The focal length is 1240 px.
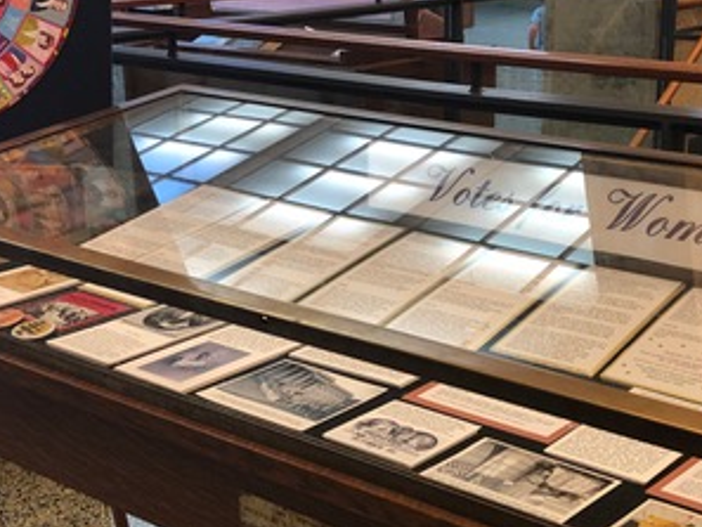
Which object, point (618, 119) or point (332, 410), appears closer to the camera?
point (332, 410)

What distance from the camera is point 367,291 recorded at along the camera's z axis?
1461mm

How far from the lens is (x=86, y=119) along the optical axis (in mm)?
2294

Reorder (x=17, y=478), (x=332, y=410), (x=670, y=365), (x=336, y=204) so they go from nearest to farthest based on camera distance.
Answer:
(x=670, y=365) < (x=332, y=410) < (x=336, y=204) < (x=17, y=478)

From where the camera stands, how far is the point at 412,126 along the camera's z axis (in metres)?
1.98

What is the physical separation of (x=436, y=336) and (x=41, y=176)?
39.9 inches

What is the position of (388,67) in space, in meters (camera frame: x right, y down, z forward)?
(0.13, -0.65, 4.14)

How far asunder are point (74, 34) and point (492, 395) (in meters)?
1.52

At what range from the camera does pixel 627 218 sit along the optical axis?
5.13 ft

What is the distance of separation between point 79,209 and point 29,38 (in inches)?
21.5

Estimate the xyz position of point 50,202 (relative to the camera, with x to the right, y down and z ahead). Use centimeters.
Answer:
(-46, -9, 196)

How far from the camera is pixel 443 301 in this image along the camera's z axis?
4.61ft

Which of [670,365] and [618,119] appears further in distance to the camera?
[618,119]

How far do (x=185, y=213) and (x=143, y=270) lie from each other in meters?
0.41

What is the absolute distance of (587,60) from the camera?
7.75 ft

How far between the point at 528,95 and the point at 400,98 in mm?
268

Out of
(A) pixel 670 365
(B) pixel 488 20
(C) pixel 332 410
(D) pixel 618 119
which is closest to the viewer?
(A) pixel 670 365

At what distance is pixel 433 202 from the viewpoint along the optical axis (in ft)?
5.64

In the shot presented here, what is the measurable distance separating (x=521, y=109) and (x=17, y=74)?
3.08 feet

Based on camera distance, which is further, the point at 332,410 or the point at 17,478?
the point at 17,478

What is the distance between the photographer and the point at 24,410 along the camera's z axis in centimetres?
172

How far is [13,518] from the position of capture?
116 inches

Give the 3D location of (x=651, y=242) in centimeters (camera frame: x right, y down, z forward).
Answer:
(37, -3, 150)
